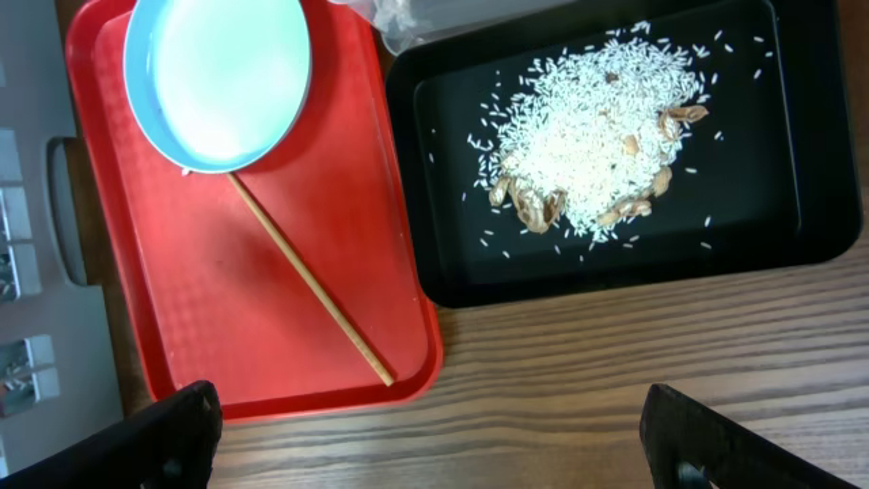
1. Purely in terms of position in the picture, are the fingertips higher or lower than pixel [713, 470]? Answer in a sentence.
In the picture, the fingertips appear higher than pixel [713, 470].
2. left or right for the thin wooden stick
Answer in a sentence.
Pretty sure it's left.
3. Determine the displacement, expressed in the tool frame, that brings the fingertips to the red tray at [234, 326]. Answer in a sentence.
Shift 0.185m left, 0.170m down and 0.267m forward.
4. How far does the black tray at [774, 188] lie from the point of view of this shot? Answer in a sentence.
It's 0.292m away.
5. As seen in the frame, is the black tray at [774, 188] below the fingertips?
No.
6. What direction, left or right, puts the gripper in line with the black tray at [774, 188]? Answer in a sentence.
Pretty sure it's right.
